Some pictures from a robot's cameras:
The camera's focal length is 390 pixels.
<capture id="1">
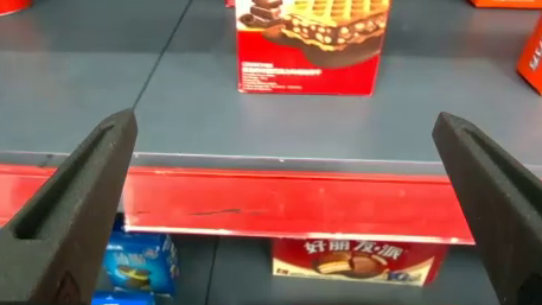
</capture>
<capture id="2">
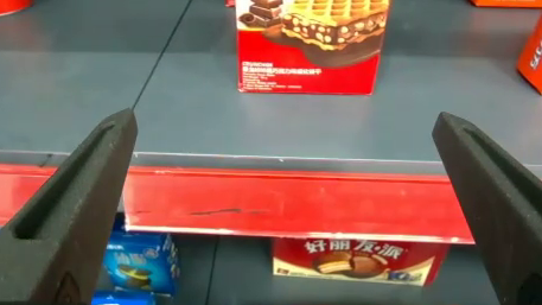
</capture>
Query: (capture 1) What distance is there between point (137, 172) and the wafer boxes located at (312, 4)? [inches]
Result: 5.8in or so.
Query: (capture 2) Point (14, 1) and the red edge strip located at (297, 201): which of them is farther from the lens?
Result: Point (14, 1) is further away.
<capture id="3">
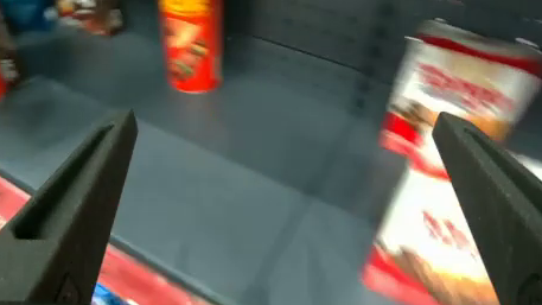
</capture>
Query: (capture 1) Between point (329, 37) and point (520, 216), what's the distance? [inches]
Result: Just about 7.4in.
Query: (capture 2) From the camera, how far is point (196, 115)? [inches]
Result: The depth is 10.3in.
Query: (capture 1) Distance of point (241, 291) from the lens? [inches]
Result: That's 25.8in.
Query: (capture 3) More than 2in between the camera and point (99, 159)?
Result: Yes
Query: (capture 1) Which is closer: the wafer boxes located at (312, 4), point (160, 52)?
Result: That's the wafer boxes located at (312, 4).
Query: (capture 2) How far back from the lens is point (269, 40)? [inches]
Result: The depth is 9.9in.
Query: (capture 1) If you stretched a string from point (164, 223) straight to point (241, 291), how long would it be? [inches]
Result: roughly 17.6in
